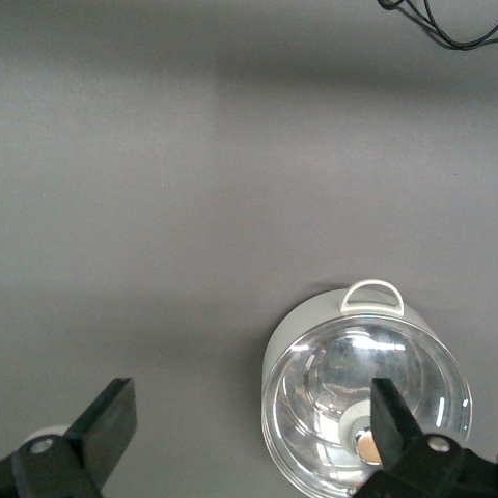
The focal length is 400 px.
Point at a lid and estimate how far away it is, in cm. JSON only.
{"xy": [315, 398], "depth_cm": 56.9}
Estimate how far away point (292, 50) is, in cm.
53.3
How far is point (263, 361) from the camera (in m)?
0.590
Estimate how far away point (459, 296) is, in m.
0.571
